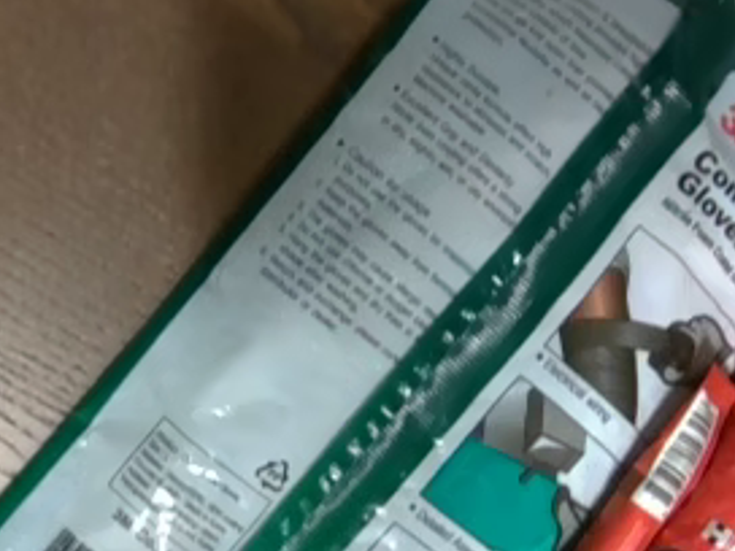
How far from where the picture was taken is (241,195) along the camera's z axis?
0.22 meters

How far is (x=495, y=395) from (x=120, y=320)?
9.6cm

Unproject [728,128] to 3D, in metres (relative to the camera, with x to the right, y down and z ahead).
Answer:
(0.089, -0.037, 0.230)

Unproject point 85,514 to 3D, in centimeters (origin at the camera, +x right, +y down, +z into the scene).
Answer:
(-6.9, 5.9, 20.8)

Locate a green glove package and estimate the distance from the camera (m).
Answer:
[422, 344], 0.216 m

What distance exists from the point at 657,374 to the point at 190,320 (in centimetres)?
11.8

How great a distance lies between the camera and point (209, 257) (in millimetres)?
221

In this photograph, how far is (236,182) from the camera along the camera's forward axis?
22.1 cm

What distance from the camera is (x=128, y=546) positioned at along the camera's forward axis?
20.9 cm

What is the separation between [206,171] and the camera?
0.719 feet

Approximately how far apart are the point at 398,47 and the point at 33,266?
105 millimetres

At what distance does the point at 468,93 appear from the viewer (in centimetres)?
21.6

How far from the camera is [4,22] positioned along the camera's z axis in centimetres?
20.6

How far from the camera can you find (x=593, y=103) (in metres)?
0.22

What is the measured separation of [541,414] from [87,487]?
4.46 inches
